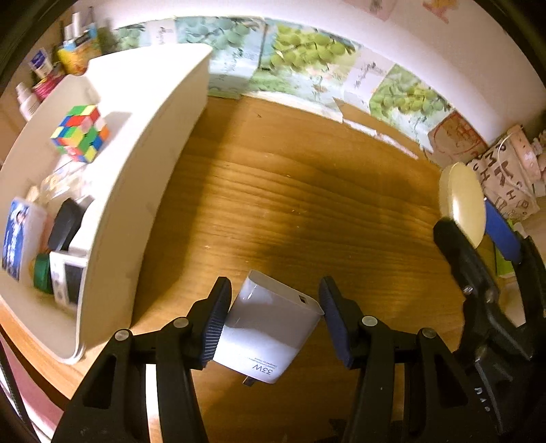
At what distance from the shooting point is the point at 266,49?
249 mm

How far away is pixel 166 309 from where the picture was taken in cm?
15.4

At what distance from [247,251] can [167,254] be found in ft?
0.241

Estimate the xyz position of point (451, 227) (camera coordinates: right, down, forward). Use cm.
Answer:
(8.9, 0.0, 7.7)

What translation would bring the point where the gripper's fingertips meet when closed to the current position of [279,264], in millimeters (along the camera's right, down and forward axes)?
(6, -2, 57)

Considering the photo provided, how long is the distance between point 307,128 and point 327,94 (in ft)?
0.353

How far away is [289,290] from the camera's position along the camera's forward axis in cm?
10.6

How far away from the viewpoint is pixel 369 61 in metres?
0.229

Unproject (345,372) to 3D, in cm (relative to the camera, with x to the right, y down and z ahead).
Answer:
(7.2, 14.4, 16.4)

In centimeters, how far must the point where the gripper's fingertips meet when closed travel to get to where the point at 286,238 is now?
7.2

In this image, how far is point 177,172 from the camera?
0.196m

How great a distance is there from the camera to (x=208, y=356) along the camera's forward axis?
0.071m

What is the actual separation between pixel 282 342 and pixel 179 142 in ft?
0.658

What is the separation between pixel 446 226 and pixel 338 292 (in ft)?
0.219

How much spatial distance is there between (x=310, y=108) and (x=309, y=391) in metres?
0.348

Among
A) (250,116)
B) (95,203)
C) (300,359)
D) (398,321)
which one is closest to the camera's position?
(95,203)

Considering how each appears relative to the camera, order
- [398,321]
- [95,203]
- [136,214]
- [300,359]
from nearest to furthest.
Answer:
[95,203], [136,214], [300,359], [398,321]

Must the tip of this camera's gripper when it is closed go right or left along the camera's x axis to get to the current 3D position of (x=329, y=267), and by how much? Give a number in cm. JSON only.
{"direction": "right", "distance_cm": 5.4}

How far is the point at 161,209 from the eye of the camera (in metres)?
0.181

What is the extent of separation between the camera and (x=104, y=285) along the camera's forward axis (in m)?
0.095

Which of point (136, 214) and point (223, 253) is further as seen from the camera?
point (223, 253)

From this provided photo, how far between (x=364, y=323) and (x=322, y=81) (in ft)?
1.216

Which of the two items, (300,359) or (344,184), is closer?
(300,359)

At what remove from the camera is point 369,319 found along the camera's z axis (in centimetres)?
7.4

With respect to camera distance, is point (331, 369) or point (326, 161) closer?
point (331, 369)

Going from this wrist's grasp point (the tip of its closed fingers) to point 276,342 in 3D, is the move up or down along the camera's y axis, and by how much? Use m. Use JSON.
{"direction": "down", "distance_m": 0.024}

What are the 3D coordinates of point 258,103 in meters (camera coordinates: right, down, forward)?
(-0.021, -0.171, 0.251)
